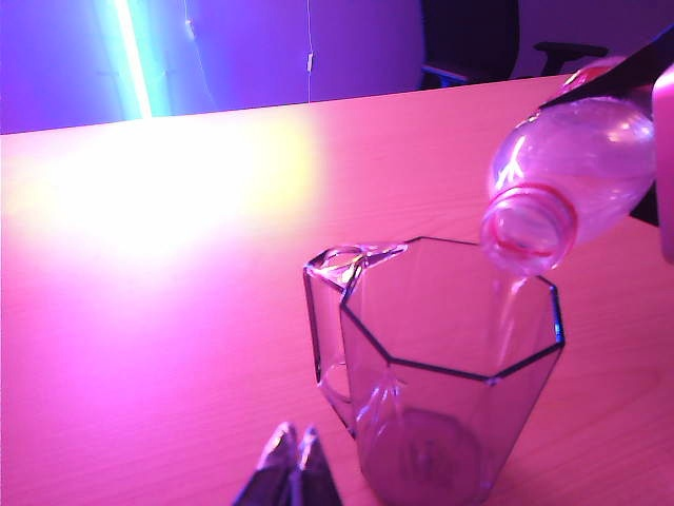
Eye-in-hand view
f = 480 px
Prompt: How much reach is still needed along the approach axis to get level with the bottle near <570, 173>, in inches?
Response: 4 inches

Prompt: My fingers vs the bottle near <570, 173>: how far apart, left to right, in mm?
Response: right: 92 millimetres

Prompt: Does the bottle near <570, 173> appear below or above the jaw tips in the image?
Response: above

